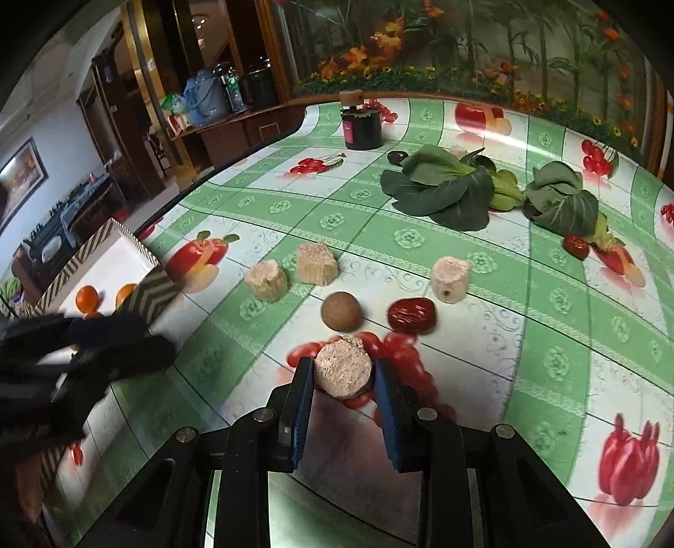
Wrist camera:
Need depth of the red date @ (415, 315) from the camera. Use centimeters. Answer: Seen from the camera, the red date @ (415, 315) lies at a depth of 12.9 cm.
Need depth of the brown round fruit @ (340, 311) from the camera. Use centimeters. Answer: Seen from the camera, the brown round fruit @ (340, 311) lies at a depth of 13.5 cm.
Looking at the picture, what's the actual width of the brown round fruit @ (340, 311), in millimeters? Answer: Measured across, the brown round fruit @ (340, 311) comes to 22 mm.
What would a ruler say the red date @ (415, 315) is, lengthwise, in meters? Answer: End to end, the red date @ (415, 315) spans about 0.026 m.
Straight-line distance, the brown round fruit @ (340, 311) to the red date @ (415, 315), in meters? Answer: The actual distance between the brown round fruit @ (340, 311) and the red date @ (415, 315) is close to 0.039 m.
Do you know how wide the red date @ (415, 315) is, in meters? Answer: To grasp the red date @ (415, 315), the gripper must open about 0.018 m.
